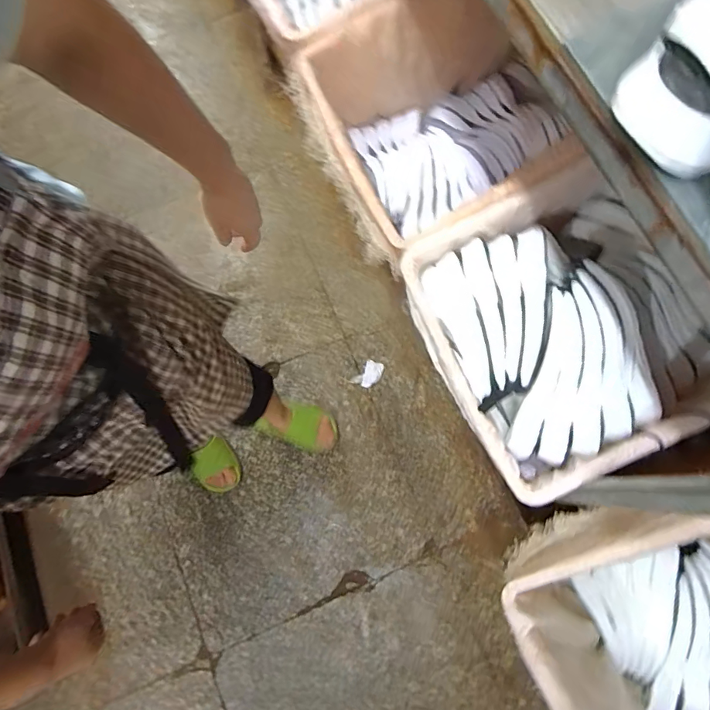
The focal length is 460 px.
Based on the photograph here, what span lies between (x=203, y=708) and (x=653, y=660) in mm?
993

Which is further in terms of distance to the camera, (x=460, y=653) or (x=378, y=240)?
(x=460, y=653)

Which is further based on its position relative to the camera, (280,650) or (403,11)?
(280,650)

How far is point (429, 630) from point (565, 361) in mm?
772

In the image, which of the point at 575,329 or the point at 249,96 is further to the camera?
the point at 249,96

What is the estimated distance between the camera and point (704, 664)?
790mm

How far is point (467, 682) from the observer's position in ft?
3.44

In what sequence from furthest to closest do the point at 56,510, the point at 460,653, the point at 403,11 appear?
the point at 56,510, the point at 460,653, the point at 403,11

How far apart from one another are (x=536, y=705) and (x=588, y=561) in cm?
64.0

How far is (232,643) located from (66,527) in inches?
20.65

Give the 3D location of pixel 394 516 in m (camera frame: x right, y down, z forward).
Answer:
(0.104, 0.417, 1.165)

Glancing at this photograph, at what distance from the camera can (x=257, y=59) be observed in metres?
1.61

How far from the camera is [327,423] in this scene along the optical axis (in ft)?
4.01

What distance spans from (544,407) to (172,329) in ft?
1.88

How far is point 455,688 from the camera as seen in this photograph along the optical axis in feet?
3.44

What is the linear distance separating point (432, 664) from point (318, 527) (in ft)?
1.39

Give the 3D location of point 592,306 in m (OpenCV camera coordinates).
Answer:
(0.355, -0.071, 0.682)

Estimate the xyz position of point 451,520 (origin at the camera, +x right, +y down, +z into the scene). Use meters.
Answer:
(0.250, 0.429, 1.166)

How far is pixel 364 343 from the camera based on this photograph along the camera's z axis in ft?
4.28

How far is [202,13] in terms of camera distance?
172.9cm

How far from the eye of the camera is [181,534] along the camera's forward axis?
1.18 meters

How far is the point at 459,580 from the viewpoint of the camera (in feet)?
3.67

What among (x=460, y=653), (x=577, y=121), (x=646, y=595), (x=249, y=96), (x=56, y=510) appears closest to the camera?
(x=577, y=121)
